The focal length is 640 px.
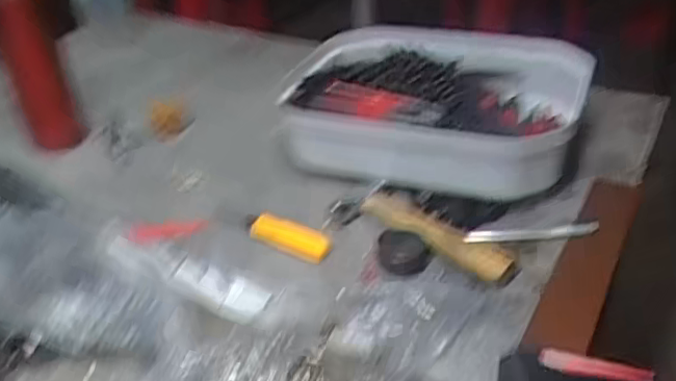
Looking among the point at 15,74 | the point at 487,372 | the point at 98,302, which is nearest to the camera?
the point at 487,372

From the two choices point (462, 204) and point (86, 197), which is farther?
point (86, 197)

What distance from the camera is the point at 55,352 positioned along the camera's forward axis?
1.389ft

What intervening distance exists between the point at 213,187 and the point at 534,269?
29.8 cm

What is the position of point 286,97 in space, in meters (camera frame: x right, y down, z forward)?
(-0.048, -0.087, 0.599)

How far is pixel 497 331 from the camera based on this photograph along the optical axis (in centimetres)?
42.6

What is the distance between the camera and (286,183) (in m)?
0.594

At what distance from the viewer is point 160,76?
1.019 meters

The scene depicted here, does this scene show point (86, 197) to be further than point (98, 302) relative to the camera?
Yes

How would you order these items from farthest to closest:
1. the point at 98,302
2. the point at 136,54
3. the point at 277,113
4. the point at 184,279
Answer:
the point at 136,54, the point at 277,113, the point at 184,279, the point at 98,302

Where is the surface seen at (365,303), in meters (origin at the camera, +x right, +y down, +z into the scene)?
(0.019, 0.080, 0.454)

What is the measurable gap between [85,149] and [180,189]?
0.147m

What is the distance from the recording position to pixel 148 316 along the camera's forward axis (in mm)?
423

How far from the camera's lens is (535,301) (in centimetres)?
45.0

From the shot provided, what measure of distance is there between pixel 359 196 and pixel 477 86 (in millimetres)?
174

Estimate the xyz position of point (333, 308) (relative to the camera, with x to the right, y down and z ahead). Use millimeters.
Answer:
(-3, 82, 448)

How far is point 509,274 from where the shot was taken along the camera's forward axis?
45.8 centimetres

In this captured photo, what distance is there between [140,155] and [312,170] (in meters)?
0.185

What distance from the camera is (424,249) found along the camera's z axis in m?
0.484

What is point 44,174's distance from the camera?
636 millimetres

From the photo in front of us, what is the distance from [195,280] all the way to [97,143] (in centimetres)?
28.9

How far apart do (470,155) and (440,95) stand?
12.7 centimetres

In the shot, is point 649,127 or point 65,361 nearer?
point 65,361
